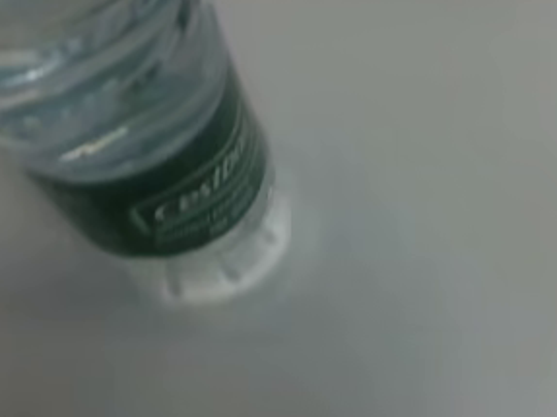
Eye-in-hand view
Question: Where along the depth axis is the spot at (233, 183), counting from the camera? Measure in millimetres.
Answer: approx. 306 millimetres

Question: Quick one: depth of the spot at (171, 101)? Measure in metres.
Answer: approx. 0.262 metres

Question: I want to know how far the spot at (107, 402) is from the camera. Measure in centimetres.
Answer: approx. 33.8 centimetres

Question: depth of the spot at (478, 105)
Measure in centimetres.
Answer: approx. 36.0 centimetres

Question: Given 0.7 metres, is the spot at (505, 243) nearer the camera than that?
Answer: yes

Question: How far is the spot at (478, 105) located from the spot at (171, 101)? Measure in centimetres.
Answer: approx. 13.0 centimetres

